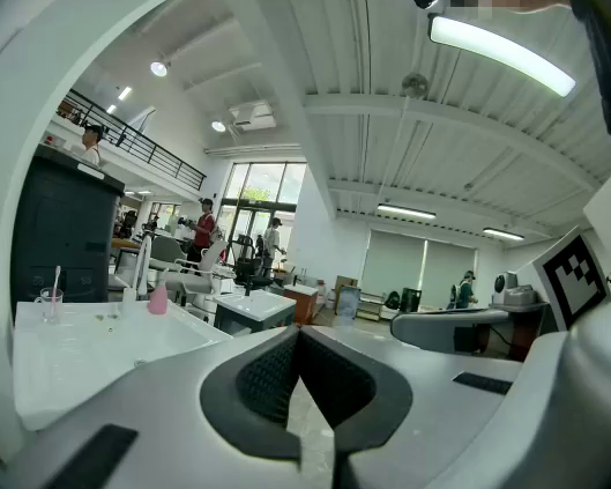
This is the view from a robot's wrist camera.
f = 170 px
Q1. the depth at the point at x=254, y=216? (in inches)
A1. About 243.9 inches.

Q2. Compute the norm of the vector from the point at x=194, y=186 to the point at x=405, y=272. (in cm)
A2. About 816.5 centimeters.

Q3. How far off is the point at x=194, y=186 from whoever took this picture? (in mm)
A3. About 6139 millimeters.

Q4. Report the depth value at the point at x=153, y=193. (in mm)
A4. About 5210 millimeters.

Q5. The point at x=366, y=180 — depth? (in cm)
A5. About 316.3 centimeters.

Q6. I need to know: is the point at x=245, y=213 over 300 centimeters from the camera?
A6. Yes.

